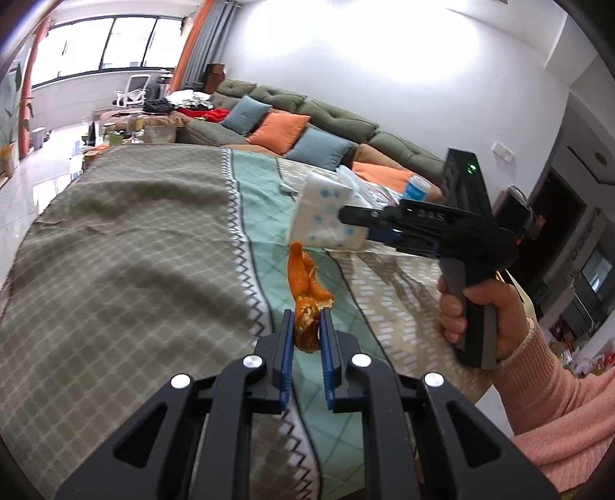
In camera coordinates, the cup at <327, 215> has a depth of 0.232 metres.
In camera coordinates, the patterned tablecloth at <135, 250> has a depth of 0.134 metres.
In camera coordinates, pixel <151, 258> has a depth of 0.134 metres.
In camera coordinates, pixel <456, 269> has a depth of 0.197 metres.
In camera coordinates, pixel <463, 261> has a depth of 0.193 metres.
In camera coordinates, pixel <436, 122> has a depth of 1.274 metres.
